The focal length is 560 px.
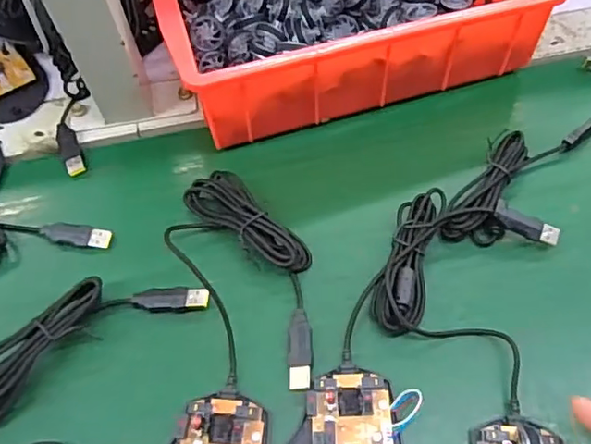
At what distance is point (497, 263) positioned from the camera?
375 mm

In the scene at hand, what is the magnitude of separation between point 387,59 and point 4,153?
0.301m

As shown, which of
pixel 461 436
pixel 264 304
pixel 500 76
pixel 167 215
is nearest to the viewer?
pixel 461 436

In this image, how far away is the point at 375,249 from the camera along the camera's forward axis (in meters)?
0.385

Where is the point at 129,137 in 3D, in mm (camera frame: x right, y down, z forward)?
(-131, -69, 445)

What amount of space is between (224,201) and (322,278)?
0.088 m

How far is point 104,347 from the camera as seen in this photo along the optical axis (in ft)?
1.159

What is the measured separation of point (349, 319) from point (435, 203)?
100 mm

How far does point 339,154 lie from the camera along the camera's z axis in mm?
440

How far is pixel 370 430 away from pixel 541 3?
31.8 centimetres

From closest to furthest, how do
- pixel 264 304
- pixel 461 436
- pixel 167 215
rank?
pixel 461 436
pixel 264 304
pixel 167 215

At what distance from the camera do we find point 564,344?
0.345 metres

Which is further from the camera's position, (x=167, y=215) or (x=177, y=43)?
(x=167, y=215)

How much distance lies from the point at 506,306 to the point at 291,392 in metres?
0.146

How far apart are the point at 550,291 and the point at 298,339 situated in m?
0.166

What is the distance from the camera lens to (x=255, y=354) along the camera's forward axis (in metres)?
0.351

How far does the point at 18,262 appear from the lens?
1.303ft

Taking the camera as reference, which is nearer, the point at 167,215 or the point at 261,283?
the point at 261,283

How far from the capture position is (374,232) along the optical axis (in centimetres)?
39.5

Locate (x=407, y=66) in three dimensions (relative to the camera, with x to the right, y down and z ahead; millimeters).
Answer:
(86, -120, 412)

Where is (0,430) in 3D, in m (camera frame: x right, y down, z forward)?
(-0.166, 0.116, 0.338)

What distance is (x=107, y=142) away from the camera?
0.443 m

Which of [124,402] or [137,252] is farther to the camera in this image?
[137,252]
